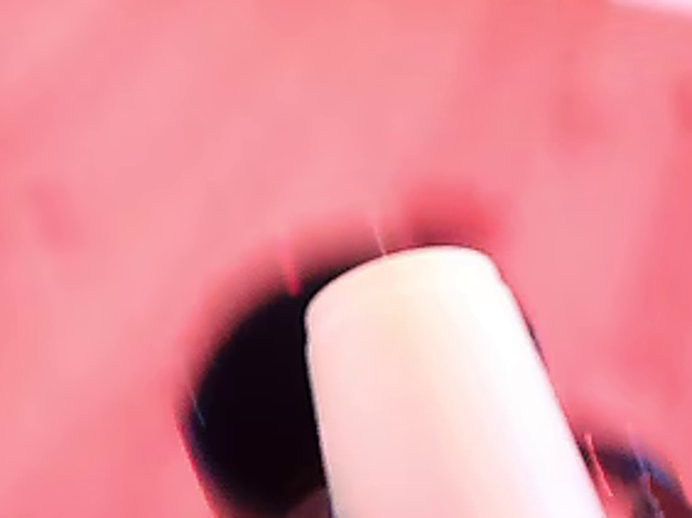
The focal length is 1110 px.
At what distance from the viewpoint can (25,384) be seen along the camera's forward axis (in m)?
0.394

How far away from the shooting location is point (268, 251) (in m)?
0.423

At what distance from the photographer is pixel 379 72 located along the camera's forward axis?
0.487 metres

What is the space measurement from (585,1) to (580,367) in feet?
0.684

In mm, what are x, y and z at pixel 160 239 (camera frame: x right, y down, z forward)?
(-71, -8, 434)

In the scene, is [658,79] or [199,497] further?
[658,79]

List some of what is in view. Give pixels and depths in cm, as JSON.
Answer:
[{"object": "capsule", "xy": [457, 467], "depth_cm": 11.0}]

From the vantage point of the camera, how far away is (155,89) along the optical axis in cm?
49.6

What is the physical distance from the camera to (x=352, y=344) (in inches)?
4.83

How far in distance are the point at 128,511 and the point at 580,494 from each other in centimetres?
26.6

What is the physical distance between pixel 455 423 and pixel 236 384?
161 millimetres

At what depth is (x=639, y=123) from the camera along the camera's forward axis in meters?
0.445

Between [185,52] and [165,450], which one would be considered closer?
[165,450]

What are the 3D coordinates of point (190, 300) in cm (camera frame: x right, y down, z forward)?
(-5.6, 1.5, 41.1)

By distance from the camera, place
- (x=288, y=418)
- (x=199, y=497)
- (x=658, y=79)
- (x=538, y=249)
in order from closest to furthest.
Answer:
(x=288, y=418) → (x=199, y=497) → (x=538, y=249) → (x=658, y=79)

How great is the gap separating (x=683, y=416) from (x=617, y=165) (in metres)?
0.118

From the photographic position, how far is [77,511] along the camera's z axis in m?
0.358

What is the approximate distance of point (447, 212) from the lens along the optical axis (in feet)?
1.396
